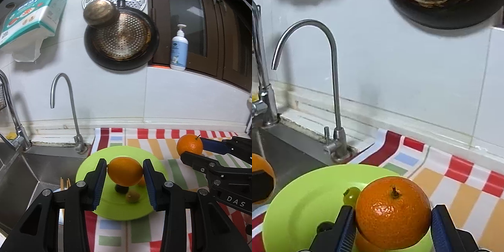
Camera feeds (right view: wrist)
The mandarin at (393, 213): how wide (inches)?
1.5 inches
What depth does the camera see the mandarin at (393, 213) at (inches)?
4.3 inches
